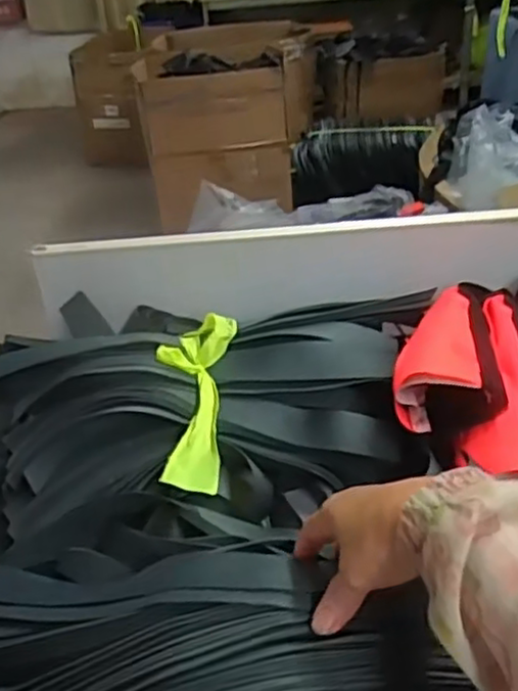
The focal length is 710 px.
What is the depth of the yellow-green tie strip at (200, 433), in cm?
63.2
